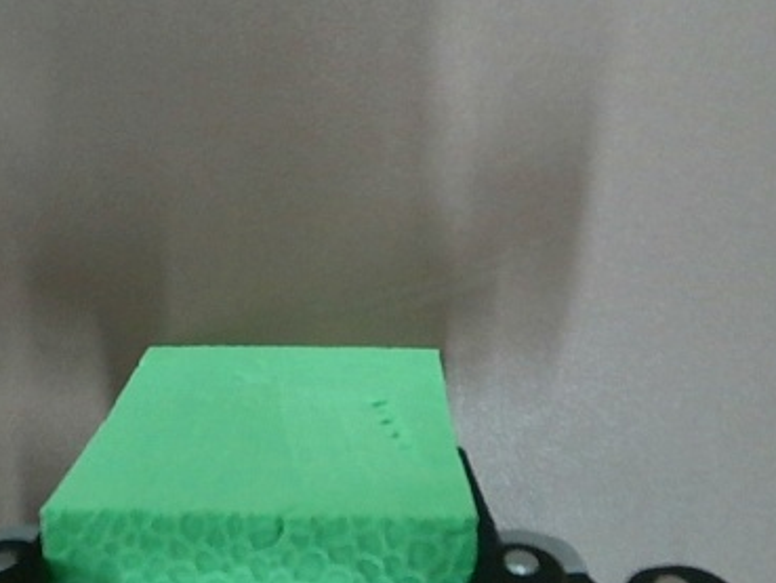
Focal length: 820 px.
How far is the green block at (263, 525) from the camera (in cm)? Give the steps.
True size: about 5.6 cm
Opposite edges: (43, 525), (474, 525)
Apparent size = 474 - 43 = 431 px
Distance from the camera = focal length * true size / apparent size = 820 * 5.6 / 431 = 10.7 cm
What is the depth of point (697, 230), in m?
0.157
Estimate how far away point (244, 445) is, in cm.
12.2
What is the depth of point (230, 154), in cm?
15.7
